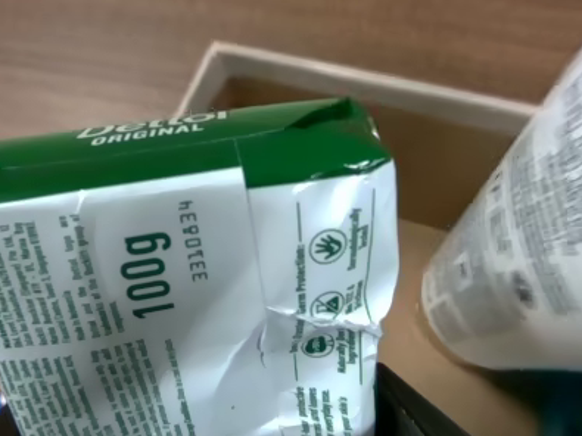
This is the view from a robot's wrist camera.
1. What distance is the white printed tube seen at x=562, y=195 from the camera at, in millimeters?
Roughly 90 millimeters.
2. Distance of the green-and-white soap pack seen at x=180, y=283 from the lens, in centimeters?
I'd estimate 5.6 centimeters.
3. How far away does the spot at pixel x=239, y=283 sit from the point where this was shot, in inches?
Estimated at 2.3 inches.
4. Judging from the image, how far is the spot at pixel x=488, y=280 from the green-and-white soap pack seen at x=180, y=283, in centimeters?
Around 9.3 centimeters, point to point.
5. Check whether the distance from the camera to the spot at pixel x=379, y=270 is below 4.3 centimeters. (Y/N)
N
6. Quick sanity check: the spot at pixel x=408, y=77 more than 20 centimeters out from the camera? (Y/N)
Y
